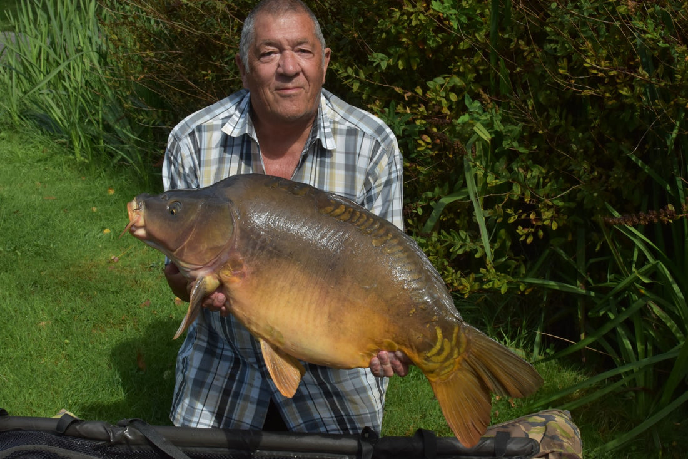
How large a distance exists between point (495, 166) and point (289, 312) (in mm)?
1571

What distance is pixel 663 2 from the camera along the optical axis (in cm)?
260

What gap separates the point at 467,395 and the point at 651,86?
1602mm

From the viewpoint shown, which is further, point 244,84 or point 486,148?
point 486,148

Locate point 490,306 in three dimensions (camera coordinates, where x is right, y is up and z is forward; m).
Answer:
(0.69, -0.36, 3.46)

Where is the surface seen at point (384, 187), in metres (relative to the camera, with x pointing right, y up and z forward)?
(0.14, 0.14, 2.49)

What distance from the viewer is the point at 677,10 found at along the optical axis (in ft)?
8.43

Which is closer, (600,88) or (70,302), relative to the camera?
(600,88)

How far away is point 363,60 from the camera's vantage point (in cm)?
373

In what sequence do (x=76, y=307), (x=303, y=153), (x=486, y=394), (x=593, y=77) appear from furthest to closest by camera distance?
(x=76, y=307), (x=593, y=77), (x=303, y=153), (x=486, y=394)

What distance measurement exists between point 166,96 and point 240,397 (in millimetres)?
2839

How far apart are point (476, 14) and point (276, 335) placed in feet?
6.14

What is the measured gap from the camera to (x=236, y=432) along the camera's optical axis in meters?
1.95

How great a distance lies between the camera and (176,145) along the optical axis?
244 centimetres

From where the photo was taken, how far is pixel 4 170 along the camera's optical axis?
538 centimetres

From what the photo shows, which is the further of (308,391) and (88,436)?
(308,391)

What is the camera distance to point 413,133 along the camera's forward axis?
331 cm

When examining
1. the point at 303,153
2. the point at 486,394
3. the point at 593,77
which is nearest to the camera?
the point at 486,394

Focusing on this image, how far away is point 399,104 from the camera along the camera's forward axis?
337 cm

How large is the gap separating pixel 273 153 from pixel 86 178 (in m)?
3.24

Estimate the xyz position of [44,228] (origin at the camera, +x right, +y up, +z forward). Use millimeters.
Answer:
(-1849, 4, 4508)

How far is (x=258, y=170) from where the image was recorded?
2.45 m

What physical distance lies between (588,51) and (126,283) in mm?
2620
